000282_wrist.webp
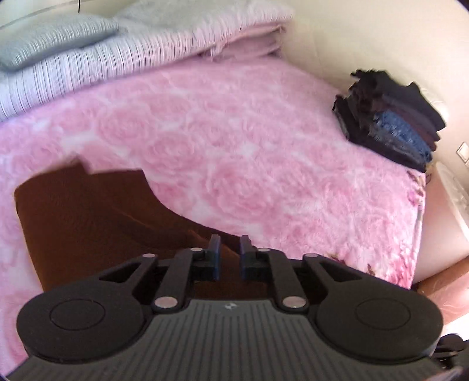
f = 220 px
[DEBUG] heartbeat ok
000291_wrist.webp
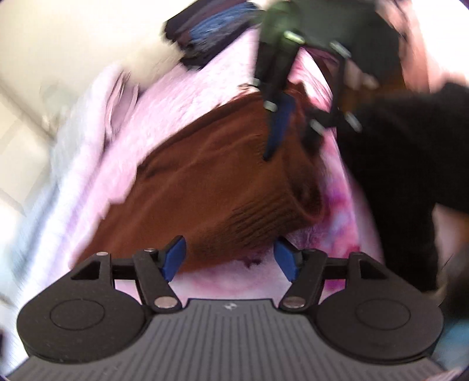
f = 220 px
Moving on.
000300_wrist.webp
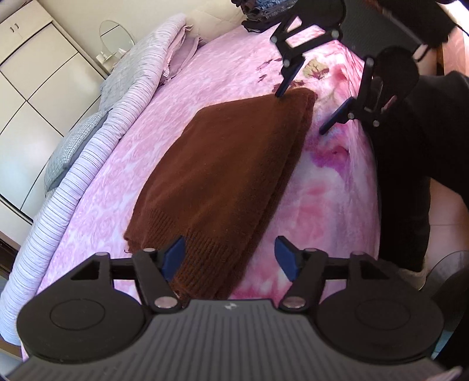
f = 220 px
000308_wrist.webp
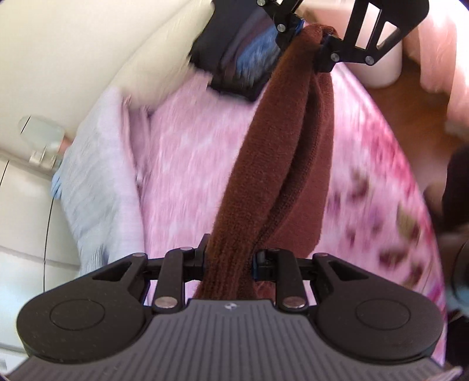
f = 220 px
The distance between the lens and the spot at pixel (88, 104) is 1186 mm.
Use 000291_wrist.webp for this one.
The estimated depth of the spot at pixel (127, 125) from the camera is 951 mm.
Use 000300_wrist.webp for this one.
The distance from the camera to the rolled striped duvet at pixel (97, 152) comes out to 722 mm.
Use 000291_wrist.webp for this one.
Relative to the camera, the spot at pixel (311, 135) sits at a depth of 157 mm.
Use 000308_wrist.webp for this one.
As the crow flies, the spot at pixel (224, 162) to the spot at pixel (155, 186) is 352 mm.
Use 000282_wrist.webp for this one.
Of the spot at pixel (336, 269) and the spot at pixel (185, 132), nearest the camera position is the spot at pixel (336, 269).
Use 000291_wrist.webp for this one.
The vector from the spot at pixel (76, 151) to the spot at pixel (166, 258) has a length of 988 mm.
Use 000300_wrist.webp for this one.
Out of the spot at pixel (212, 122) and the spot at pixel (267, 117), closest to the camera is the spot at pixel (267, 117).
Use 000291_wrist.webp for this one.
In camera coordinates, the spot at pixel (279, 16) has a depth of 136 mm.
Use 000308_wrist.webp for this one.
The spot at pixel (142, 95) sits 942 mm from the camera.
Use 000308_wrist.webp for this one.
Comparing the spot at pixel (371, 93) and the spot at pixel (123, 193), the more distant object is the spot at pixel (123, 193).
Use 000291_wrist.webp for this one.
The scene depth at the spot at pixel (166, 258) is 97 mm.
